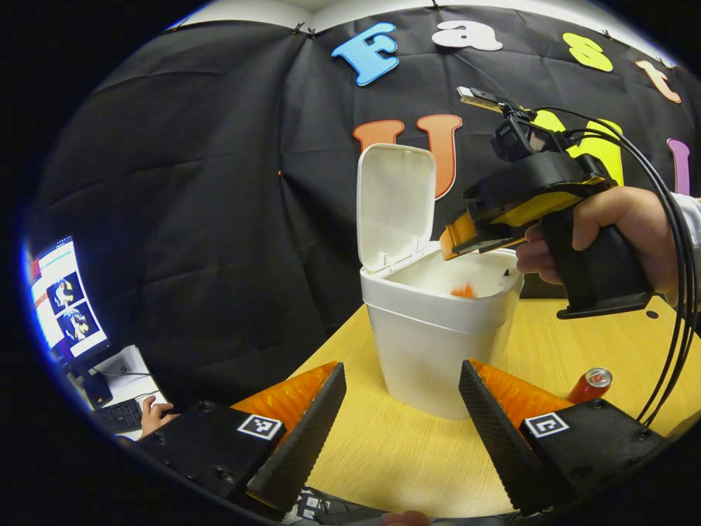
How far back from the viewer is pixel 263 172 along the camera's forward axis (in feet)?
2.398

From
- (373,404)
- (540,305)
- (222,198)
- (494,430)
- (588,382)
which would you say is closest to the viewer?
(494,430)

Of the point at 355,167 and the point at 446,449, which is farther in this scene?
the point at 355,167

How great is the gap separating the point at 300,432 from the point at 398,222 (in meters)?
0.317

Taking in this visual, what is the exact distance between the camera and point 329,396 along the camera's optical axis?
0.108m

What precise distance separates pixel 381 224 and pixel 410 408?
33.4cm

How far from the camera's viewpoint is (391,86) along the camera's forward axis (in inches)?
21.74

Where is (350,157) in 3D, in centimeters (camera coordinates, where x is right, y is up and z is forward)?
(-1.5, 35.1, 67.2)

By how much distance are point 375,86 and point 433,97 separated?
7.35 inches

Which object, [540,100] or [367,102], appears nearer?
[540,100]

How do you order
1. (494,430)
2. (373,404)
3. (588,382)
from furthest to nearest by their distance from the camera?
(373,404) → (588,382) → (494,430)

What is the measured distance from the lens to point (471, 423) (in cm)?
27.3

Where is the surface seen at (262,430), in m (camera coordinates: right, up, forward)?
(-0.036, -0.066, 0.065)

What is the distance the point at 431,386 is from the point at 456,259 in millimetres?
240

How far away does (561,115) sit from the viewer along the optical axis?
34.6 centimetres

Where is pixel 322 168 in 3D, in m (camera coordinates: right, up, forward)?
(-0.099, 0.324, 0.712)

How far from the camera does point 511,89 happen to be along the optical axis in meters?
0.395

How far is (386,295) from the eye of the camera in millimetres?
272

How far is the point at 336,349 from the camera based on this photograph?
540mm

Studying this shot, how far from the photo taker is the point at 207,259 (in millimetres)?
682

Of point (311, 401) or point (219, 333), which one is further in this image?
point (219, 333)

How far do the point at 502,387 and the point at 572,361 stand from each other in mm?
462

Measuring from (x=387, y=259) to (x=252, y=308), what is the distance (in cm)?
61.4
